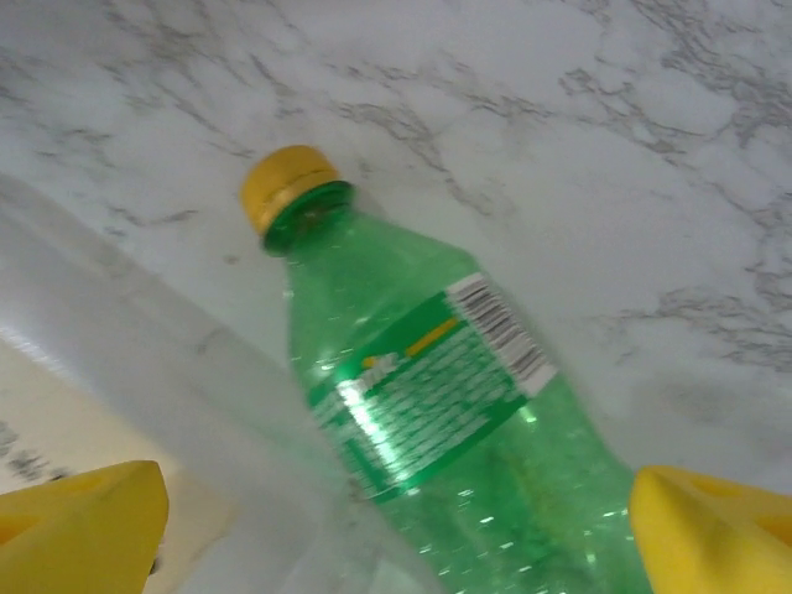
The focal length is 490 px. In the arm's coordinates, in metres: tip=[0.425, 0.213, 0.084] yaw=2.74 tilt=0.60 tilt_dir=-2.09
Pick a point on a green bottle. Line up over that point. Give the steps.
Green bottle: at (446, 421)
Spot straight below the gripper: (394, 478)
Gap right in the image ≈ 0.011 m
Gap up in the image ≈ 0.012 m
Image right, in the arm's axes = (cos(yaw), sin(yaw)) = (cos(2.74), sin(2.74)) = (-0.920, 0.391)
Image up, in the arm's axes = (-sin(yaw), cos(yaw)) = (-0.391, -0.920)
Move = gap right × image right + gap up × image up = 0.011 × (-0.920, 0.391) + 0.012 × (-0.391, -0.920) = (-0.015, -0.007) m
Target = tip + move = (0.425, 0.213) + (-0.015, -0.007) = (0.410, 0.206) m
Length of the move = √((-0.015)² + (-0.007)²) = 0.017 m
Lined up already (within 0.02 m)? 0.017 < 0.02, so yes
